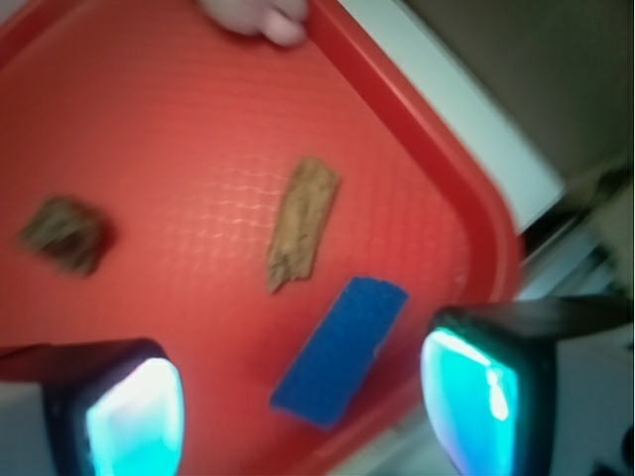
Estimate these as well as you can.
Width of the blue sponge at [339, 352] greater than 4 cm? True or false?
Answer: false
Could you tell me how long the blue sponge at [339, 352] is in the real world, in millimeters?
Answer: 68 mm
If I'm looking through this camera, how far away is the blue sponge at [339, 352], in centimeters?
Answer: 13.9 cm
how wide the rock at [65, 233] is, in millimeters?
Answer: 34 mm
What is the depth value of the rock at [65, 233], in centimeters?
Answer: 13.5 cm
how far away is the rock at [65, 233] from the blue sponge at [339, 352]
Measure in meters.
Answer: 0.128 m
